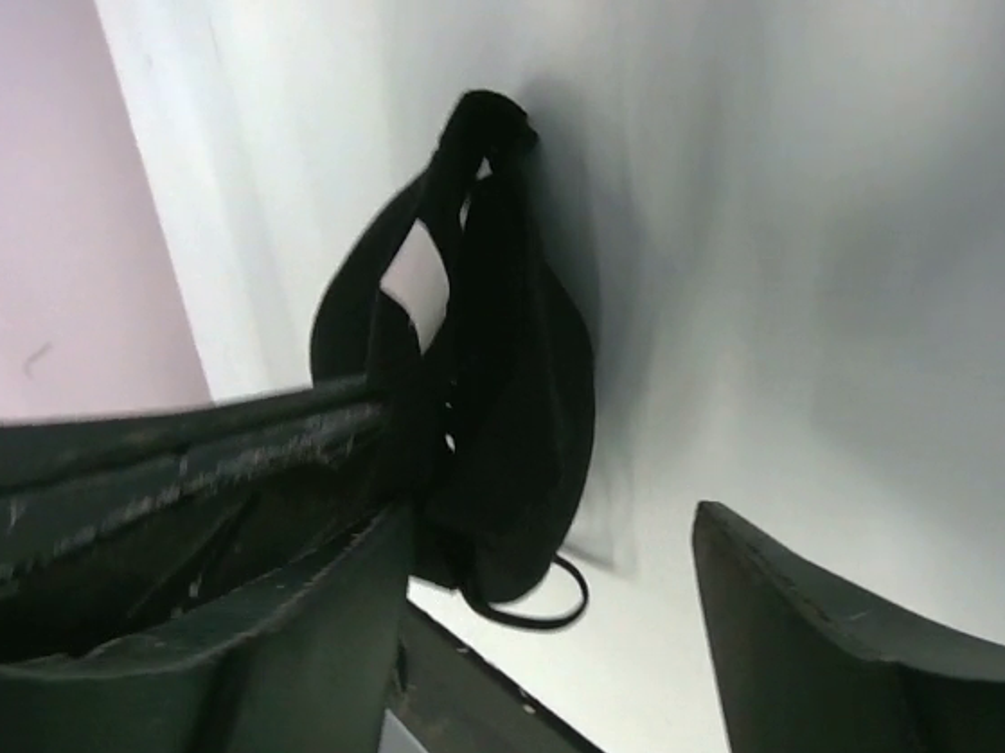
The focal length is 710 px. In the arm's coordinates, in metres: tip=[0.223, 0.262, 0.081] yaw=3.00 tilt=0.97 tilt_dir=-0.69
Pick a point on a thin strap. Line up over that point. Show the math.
Thin strap: at (572, 619)
Spot straight below the gripper: (745, 425)
Error right in the picture ≈ -0.068 m
Error up in the picture ≈ -0.109 m
Picture right, in the arm's axes = (cos(yaw), sin(yaw)) = (cos(3.00), sin(3.00)) = (-0.990, 0.141)
Picture up, in the arm's axes = (-sin(yaw), cos(yaw)) = (-0.141, -0.990)
Move = error right × picture right + error up × picture up = -0.068 × (-0.990, 0.141) + (-0.109) × (-0.141, -0.990) = (0.083, 0.098) m
Goal = tip + move = (0.223, 0.262) + (0.083, 0.098) = (0.306, 0.360) m
Distance to move = √(0.083² + 0.098²) = 0.128 m
Lined up before moving (within 0.02 m)? 0.128 ≥ 0.02, so no
